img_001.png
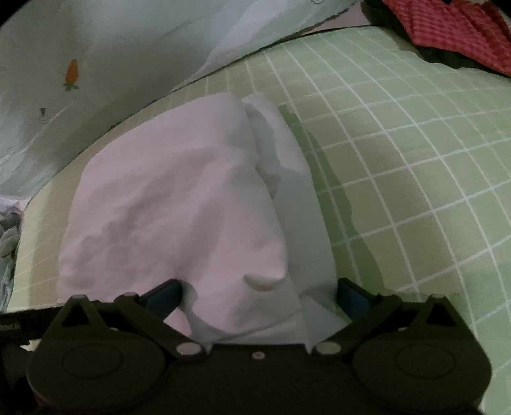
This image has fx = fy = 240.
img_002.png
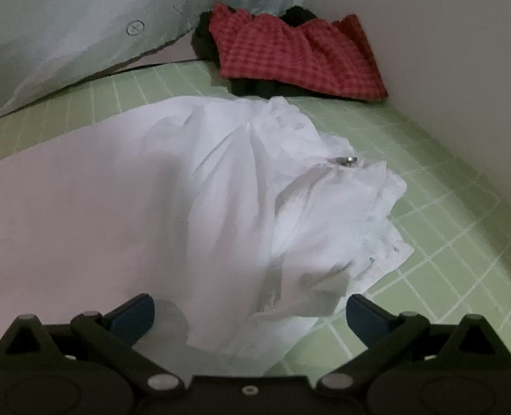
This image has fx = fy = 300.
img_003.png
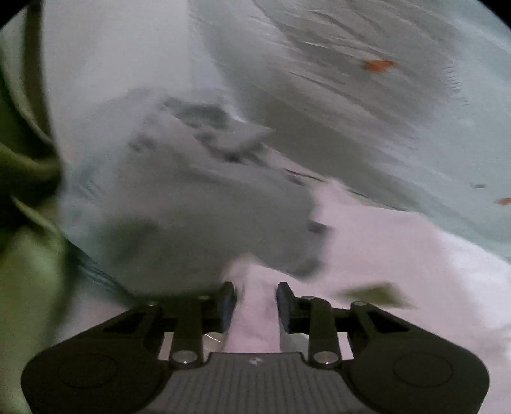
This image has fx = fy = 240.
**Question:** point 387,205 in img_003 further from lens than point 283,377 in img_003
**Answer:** yes

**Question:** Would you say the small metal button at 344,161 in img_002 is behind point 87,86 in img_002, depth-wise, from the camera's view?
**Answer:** no

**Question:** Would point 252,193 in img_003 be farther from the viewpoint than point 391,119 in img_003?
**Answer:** no

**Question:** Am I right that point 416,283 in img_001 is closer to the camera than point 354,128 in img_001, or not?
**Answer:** yes

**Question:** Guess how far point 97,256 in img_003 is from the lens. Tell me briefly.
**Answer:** 0.20 metres.

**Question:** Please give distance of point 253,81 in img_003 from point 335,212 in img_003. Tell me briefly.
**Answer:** roughly 0.33 metres

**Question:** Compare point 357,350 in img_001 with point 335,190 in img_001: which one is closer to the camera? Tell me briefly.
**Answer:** Point 357,350 in img_001, by the look of it.

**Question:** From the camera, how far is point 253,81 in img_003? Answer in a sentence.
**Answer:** It's about 0.45 metres away.

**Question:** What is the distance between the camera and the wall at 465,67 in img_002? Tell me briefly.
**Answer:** 0.30 metres or so.

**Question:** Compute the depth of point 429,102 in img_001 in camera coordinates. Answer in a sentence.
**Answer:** That's 0.19 metres.

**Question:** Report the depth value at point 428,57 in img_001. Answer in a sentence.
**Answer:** The camera is 0.23 metres from point 428,57 in img_001.

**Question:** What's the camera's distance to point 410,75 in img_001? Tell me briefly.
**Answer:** Looks like 0.22 metres.

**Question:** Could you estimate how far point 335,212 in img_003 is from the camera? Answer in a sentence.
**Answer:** Point 335,212 in img_003 sits about 0.42 metres away.

